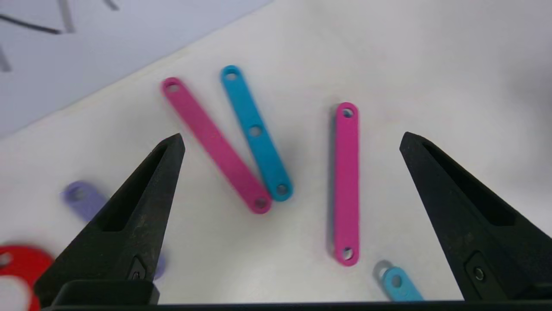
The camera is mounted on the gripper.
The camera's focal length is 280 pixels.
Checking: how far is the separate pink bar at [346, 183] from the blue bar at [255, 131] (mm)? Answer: 85 millimetres
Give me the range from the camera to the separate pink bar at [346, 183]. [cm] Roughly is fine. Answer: 22 centimetres
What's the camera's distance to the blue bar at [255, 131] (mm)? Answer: 228 millimetres
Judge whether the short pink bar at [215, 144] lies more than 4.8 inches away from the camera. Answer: yes
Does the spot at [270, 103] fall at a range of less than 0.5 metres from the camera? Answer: yes
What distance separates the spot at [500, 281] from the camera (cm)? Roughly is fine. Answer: 7 centimetres
